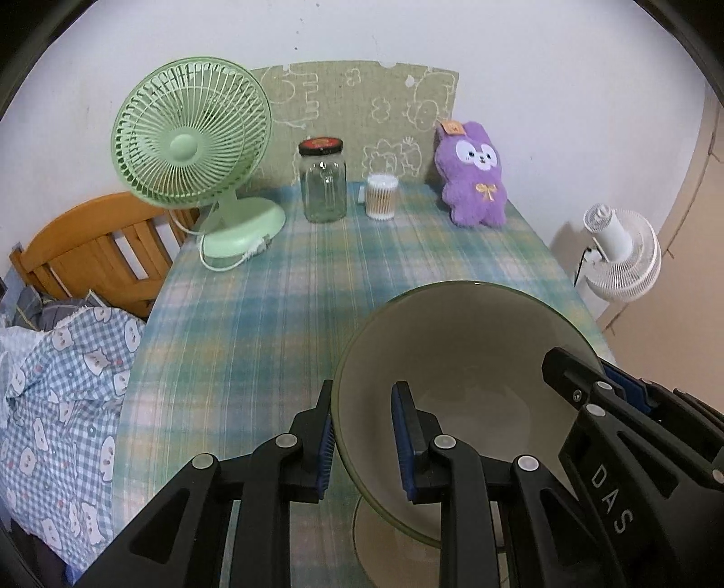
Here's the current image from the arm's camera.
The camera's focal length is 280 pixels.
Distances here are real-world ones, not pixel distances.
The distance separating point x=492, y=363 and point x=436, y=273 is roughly 26.0 cm.
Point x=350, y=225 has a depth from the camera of 46.1 cm.
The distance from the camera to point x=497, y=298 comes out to 13.7 cm.
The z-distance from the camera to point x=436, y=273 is 39.1 cm.
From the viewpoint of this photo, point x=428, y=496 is 6.5 cm away.
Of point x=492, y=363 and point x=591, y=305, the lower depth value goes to point x=492, y=363.
